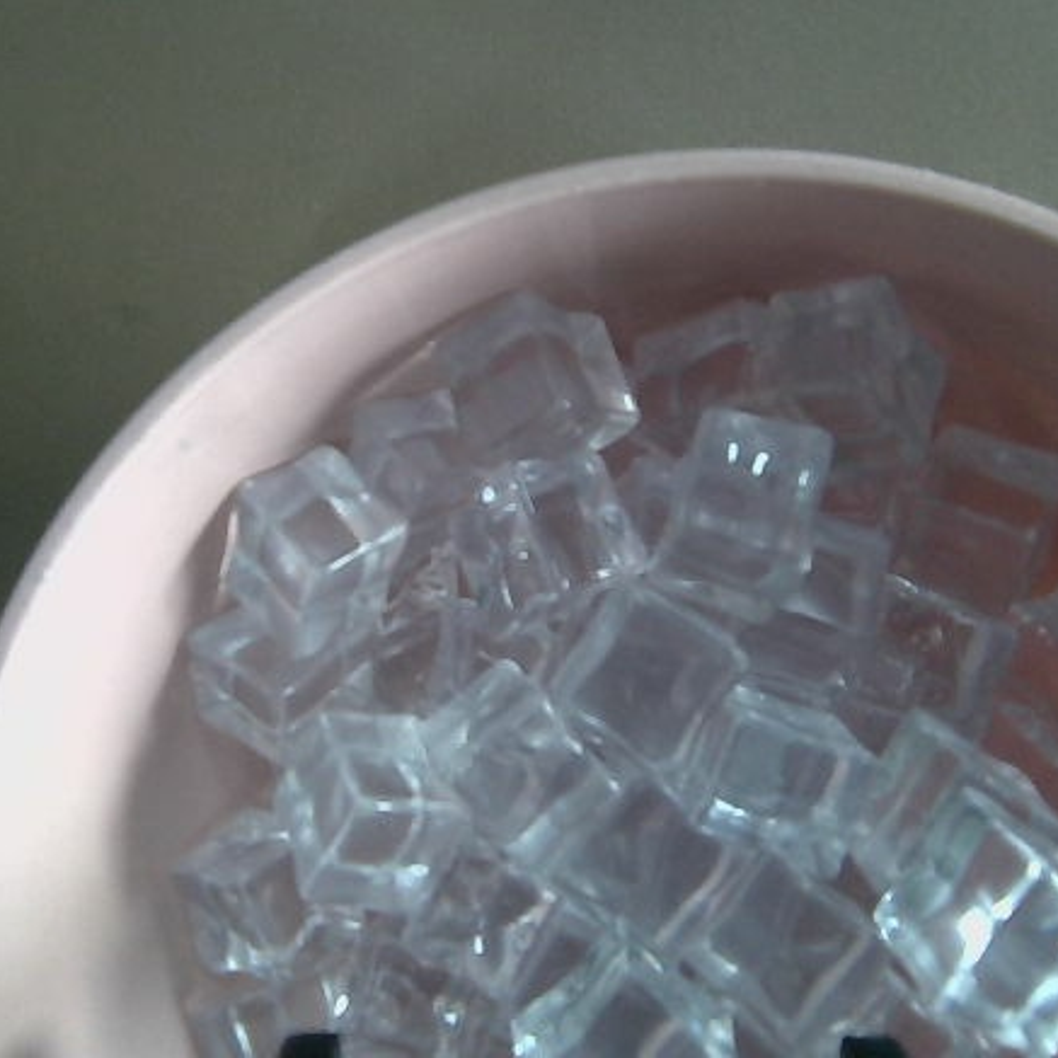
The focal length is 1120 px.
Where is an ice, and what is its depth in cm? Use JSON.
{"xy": [320, 543], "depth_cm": 17.8}
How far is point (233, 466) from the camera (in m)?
0.170
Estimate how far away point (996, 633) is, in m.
0.184
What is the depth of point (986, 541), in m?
0.186
